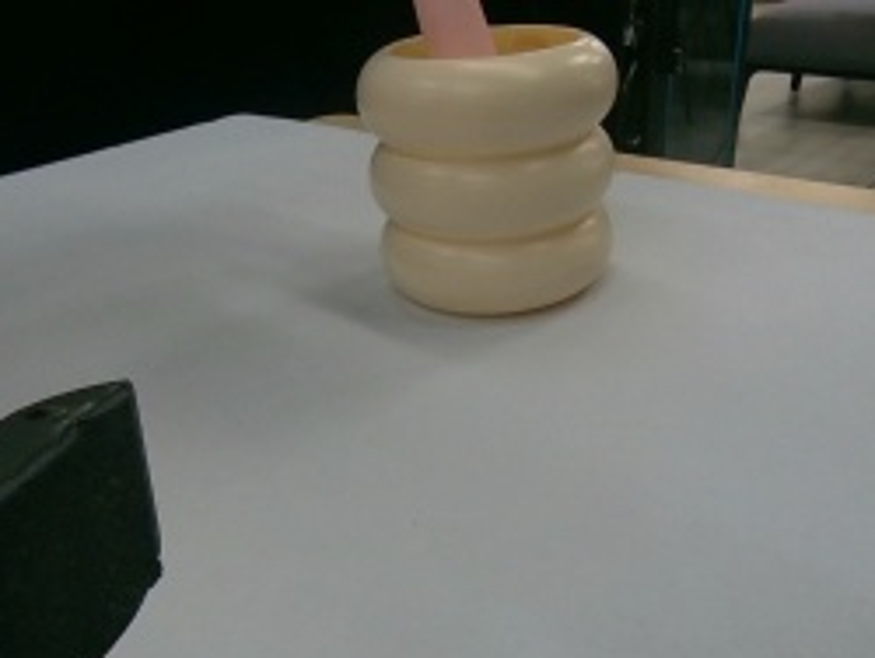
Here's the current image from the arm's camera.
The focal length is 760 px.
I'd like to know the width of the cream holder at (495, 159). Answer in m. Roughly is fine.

0.09 metres or so.

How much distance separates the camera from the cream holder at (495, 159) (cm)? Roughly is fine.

Looks like 28 centimetres.

